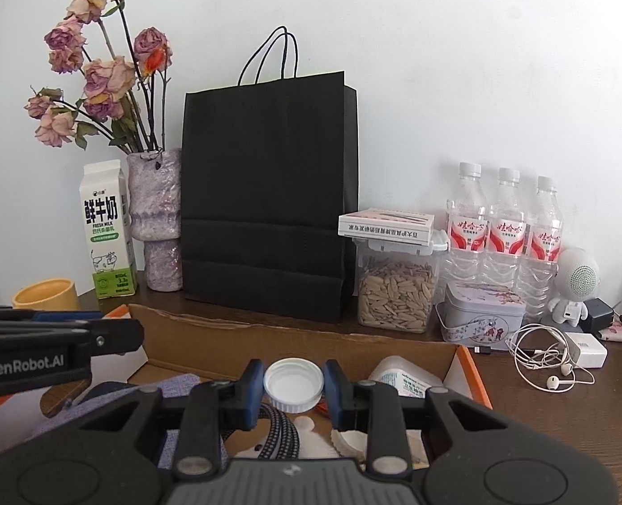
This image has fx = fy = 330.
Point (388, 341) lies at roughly 26.0 cm from the camera.
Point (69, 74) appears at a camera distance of 61.8 cm.
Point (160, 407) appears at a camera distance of 7.8 cm.
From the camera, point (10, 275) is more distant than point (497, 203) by 51.1 cm.
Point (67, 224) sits 72.6 cm from the camera.
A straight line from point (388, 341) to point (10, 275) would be 144.3 cm long.
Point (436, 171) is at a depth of 46.8 cm.
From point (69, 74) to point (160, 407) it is 96.6 cm.
